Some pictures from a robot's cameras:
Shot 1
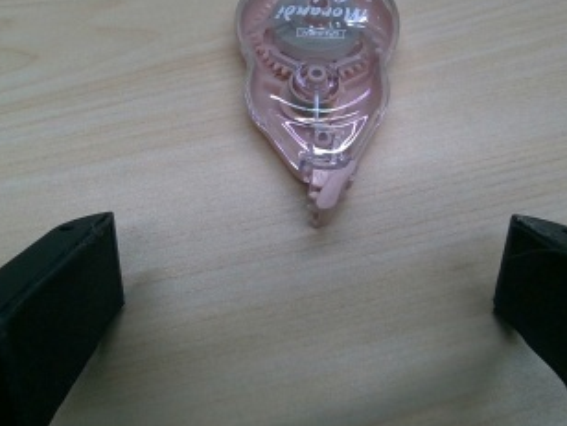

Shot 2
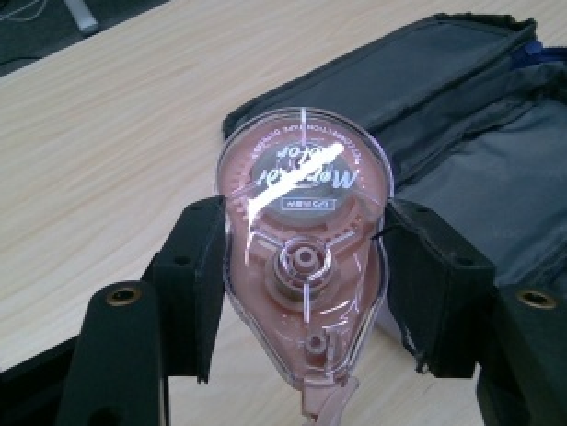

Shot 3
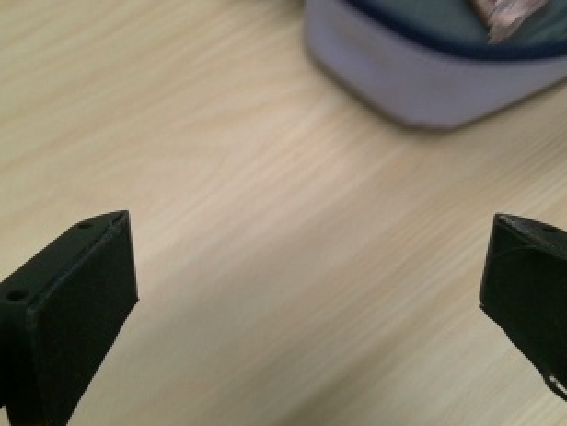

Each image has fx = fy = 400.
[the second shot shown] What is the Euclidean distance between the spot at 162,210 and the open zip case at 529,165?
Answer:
About 24.3 centimetres, straight-line.
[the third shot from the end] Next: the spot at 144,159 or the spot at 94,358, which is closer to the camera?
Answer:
Closer: the spot at 94,358
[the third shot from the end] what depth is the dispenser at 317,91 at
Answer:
About 11.2 centimetres.
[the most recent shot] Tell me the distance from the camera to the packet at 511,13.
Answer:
Its depth is about 20.1 centimetres.
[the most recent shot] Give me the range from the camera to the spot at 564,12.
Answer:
Roughly 19.9 centimetres from the viewpoint.
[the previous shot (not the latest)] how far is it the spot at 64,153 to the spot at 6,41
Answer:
The distance is about 156.2 centimetres.
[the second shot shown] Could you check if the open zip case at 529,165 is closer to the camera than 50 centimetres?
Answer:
yep
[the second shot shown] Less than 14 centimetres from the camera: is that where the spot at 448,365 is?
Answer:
yep
